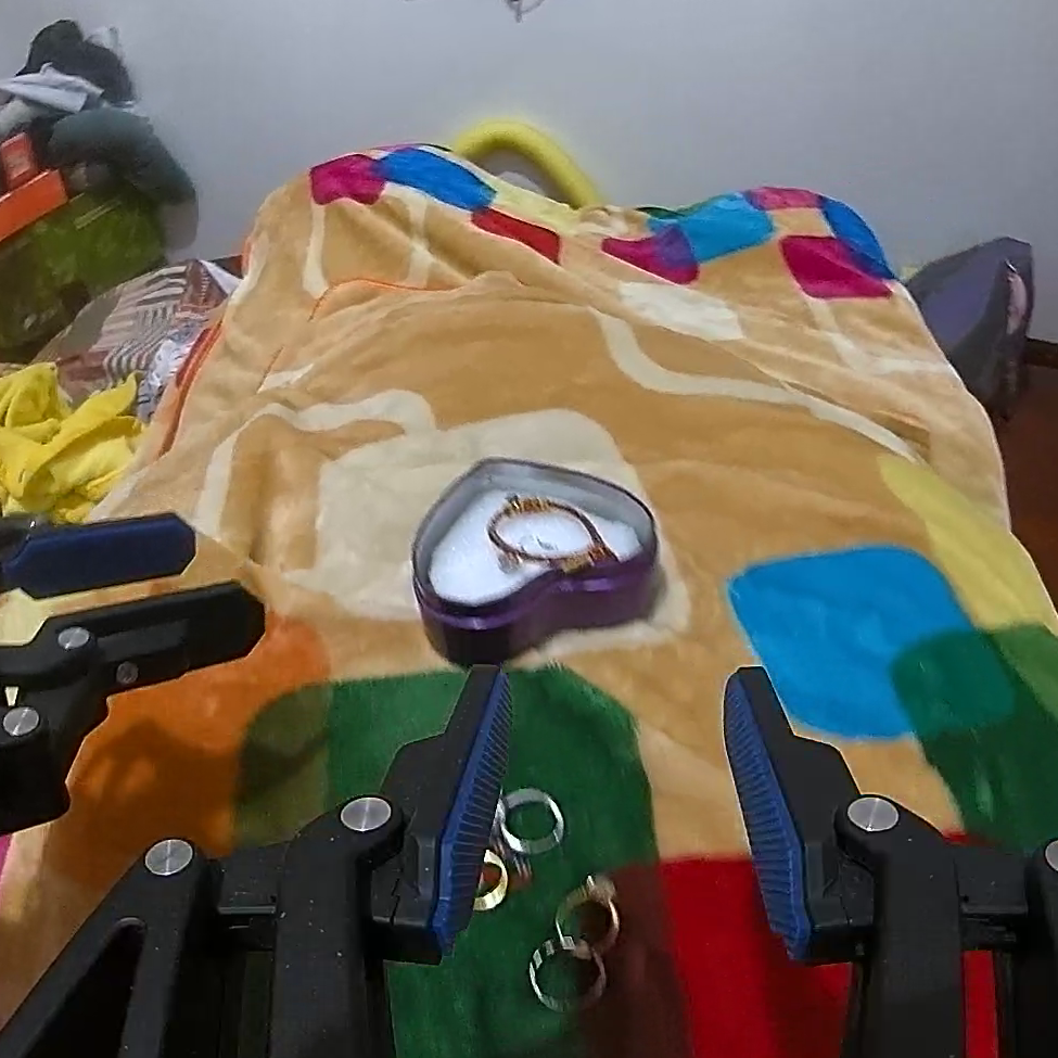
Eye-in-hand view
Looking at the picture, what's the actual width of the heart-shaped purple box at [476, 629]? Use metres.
0.101 m
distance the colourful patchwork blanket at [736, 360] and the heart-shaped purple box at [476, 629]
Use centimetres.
26.9 cm
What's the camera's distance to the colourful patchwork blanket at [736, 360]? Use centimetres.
42.7 cm
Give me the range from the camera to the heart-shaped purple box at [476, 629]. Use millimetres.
245 mm
